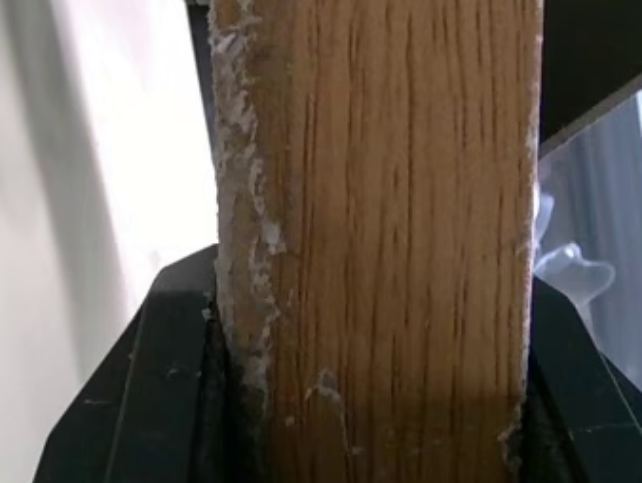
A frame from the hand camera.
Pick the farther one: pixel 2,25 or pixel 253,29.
Pixel 2,25, it's more distant.
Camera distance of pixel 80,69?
Looks like 32.7 centimeters.
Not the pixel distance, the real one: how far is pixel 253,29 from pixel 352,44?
Somewhere around 0.9 centimeters.
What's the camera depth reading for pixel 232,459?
Looks like 7.1 centimeters.
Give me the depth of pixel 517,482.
I'd estimate 6.8 centimeters.
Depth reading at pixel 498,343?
6.7 centimeters, roughly.
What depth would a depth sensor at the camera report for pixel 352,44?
Depth: 6.3 centimeters.
